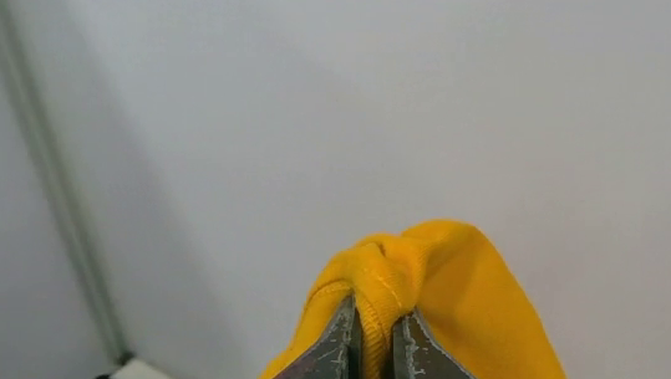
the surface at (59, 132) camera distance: 76.6 cm
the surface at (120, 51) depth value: 61.6 cm
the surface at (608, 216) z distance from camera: 35.6 cm
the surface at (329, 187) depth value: 50.6 cm
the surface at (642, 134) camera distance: 32.5 cm
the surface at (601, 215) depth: 35.9 cm
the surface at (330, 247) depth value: 53.6 cm
